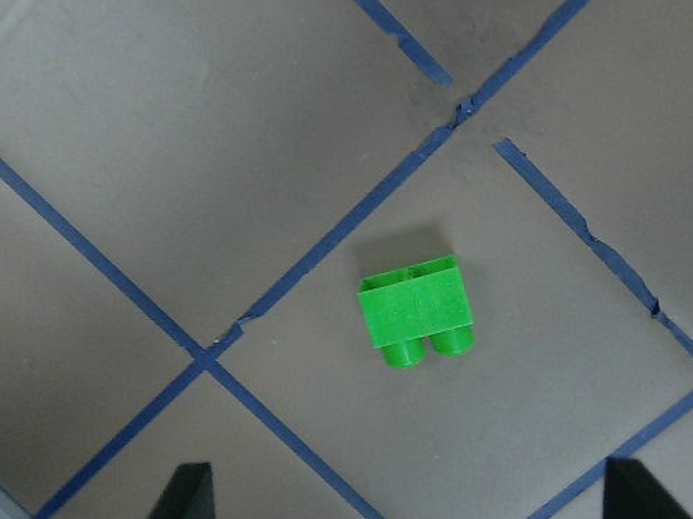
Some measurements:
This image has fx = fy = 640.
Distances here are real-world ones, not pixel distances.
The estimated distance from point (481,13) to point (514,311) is 7.2 inches.
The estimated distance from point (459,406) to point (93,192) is 11.0 inches.
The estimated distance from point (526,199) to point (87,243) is 11.2 inches.
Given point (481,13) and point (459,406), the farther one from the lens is point (459,406).
